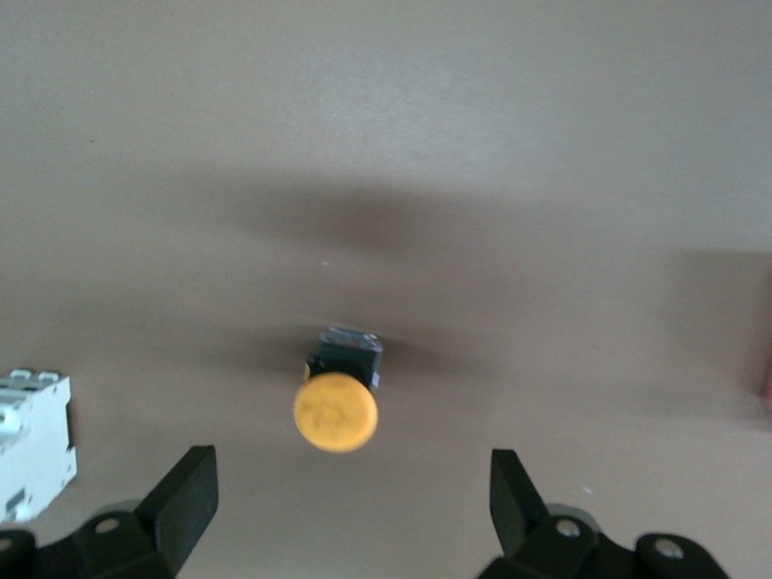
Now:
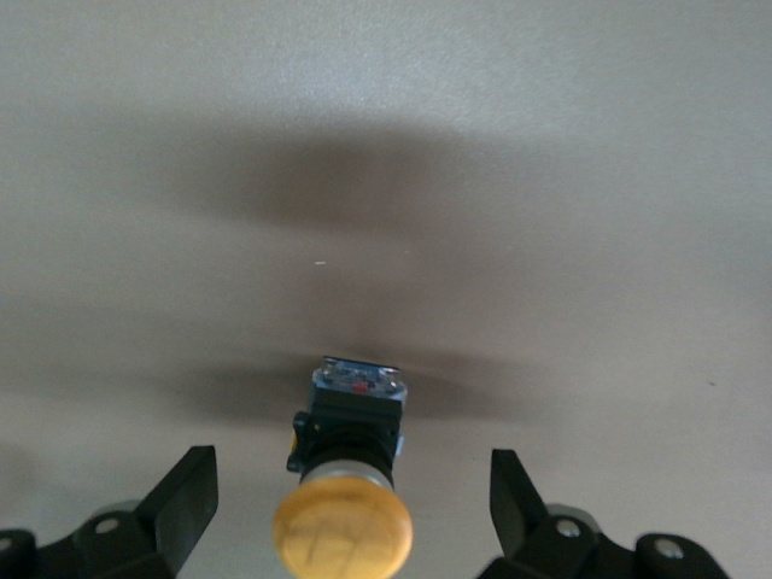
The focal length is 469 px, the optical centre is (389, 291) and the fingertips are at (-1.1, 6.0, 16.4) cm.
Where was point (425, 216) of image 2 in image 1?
[399, 236]
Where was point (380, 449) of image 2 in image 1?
[362, 375]
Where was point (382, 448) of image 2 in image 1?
[363, 375]
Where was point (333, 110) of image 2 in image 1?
[333, 168]
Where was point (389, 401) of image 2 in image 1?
[370, 351]
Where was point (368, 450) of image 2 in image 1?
[354, 372]
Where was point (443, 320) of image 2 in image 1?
[408, 302]
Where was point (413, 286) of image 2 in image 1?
[388, 280]
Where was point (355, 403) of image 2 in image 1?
[347, 351]
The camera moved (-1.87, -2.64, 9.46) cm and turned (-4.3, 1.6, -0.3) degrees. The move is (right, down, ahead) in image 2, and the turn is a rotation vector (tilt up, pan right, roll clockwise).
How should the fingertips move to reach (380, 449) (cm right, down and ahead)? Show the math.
Match in image 1: (362, 375)
Lens distortion: small
Without the rotation = (362, 375) rotated by (4.3, -1.6, 0.3) degrees = (349, 339)
Disparity in y = 339 − 449 = -110 px
Pixels from centre = 339 − 291 = 48 px
Depth = (focal length × move down − pixels from centre × move ahead) ÷ disparity = (469 × (-2.64) − 48 × 9.46) ÷ (-110) = (-1238.16 − 454.08) ÷ (-110) = -1692.24 ÷ (-110) = 15.4 cm
Right of the camera = (x − centre x) × depth ÷ focal length = (380 − 389) × 15.4 ÷ 469 = -0.3 cm
Down from the camera = (y − centre y) × depth ÷ focal length = (449 − 291) × 15.4 ÷ 469 = 5.2 cm
Offset = (right, down, depth) − fingertips = (-0.3, 5.2, 15.4) − (-1.1, 6.0, 16.4) = (0.8, -0.8, -1.0) cm
Would the fingertips close on that exact spot? yes
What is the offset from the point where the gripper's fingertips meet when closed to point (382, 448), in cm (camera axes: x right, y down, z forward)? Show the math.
Match in image 1: (363, 375)
Lens distortion: small
Without the rotation = (363, 375) rotated by (4.3, -1.6, 0.3) degrees = (350, 339)
Disparity in y = 339 − 448 = -109 px
Pixels from centre = 339 − 291 = 48 px
Depth = (focal length × move down − pixels from centre × move ahead) ÷ disparity = (469 × (-2.64) − 48 × 9.46) ÷ (-109) = (-1238.16 − 454.08) ÷ (-109) = -1692.24 ÷ (-109) = 15.5 cm
Right of the camera = (x − centre x) × depth ÷ focal length = (382 − 389) × 15.5 ÷ 469 = -0.2 cm
Down from the camera = (y − centre y) × depth ÷ focal length = (448 − 291) × 15.5 ÷ 469 = 5.2 cm
Offset = (right, down, depth) − fingertips = (-0.2, 5.2, 15.5) − (-1.1, 6.0, 16.4) = (0.9, -0.8, -0.9) cm
Would the fingertips close on that exact spot? yes
